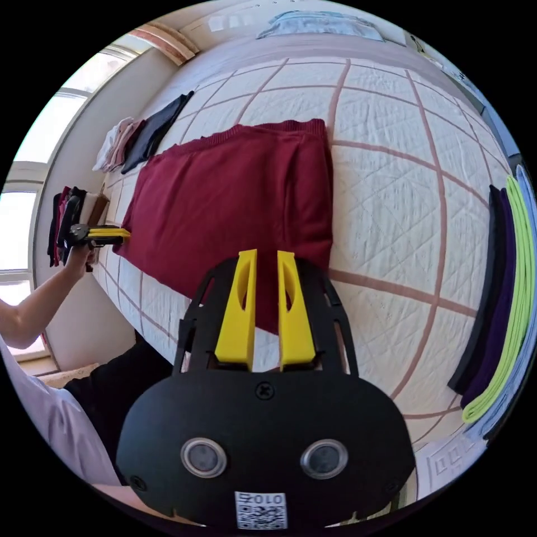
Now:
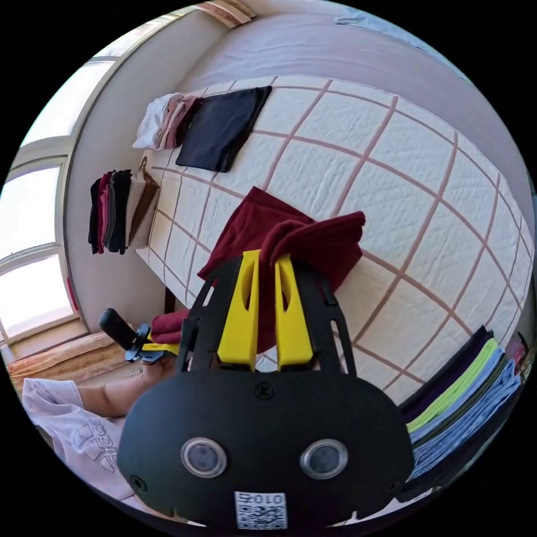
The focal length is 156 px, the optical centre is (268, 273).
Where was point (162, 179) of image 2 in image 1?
[112, 192]
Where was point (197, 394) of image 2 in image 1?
on the gripper
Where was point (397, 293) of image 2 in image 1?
[336, 163]
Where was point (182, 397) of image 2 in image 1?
on the gripper
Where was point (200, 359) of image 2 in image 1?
on the gripper
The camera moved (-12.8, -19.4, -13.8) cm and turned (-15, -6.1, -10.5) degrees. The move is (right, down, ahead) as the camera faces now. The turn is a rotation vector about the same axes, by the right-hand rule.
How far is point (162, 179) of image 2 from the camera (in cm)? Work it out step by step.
Match in image 1: (112, 192)
Lens distortion: too large to triangulate
Depth by eye ~ 52.1 cm
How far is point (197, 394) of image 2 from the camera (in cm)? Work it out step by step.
Match in image 1: it moves with the camera, so can't triangulate
Depth by eye ~ 4.2 cm
